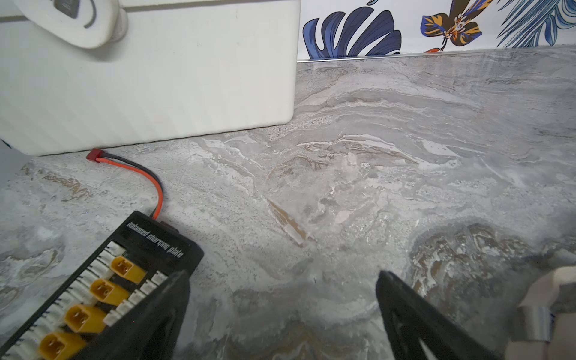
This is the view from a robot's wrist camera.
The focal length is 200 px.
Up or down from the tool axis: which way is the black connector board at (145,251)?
Down.
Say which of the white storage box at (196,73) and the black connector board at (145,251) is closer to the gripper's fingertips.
The black connector board.
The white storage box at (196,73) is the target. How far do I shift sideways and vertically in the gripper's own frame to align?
Left: 78 mm / up: 79 mm.
